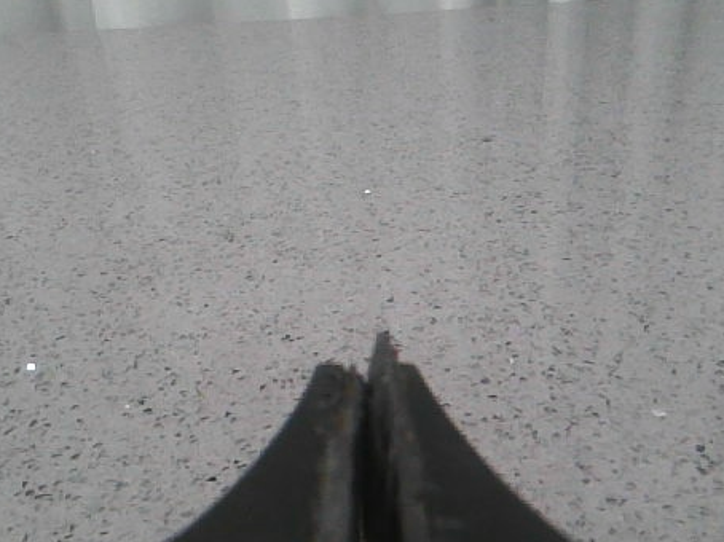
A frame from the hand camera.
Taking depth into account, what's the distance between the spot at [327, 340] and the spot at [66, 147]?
24.8cm.
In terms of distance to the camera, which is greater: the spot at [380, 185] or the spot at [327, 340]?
The spot at [380, 185].
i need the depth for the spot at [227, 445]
21.6cm.
